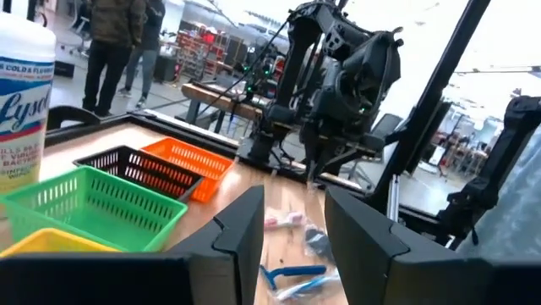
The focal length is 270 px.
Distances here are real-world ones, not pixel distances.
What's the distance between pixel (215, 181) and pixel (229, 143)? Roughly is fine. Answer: around 37 centimetres
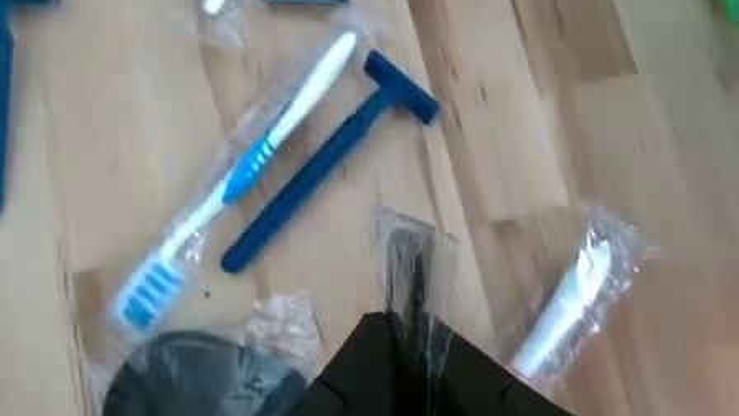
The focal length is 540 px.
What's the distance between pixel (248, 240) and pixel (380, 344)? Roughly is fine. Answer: around 15 centimetres
